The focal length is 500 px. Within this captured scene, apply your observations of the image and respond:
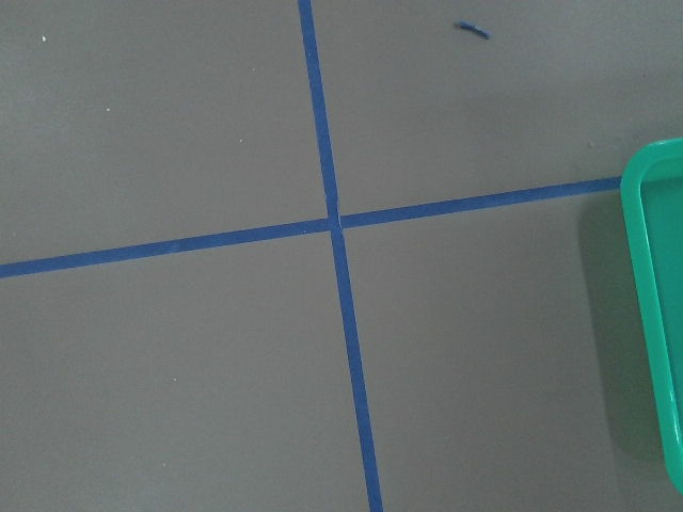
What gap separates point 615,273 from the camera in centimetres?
38.3

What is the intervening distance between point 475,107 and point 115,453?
0.38 metres

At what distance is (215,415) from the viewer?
37.5cm

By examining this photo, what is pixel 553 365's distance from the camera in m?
0.38

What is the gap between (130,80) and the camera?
384 millimetres

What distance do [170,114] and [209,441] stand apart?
252 mm

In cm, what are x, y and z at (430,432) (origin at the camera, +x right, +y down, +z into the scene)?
(6.8, 13.3, 37.7)

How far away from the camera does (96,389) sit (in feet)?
1.23

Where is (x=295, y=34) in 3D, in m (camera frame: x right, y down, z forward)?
(-0.036, -0.175, 0.387)

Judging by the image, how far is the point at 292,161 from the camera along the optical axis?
1.259 ft

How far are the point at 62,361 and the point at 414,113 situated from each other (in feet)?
1.08

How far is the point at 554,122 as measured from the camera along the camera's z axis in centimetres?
38.8

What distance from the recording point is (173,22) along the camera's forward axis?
15.20 inches

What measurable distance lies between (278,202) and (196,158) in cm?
7.1

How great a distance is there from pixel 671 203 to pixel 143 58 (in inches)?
16.78

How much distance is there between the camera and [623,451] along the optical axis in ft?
1.24

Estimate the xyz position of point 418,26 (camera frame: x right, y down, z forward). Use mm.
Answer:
(61, -182, 389)

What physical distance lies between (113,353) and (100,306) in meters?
0.04
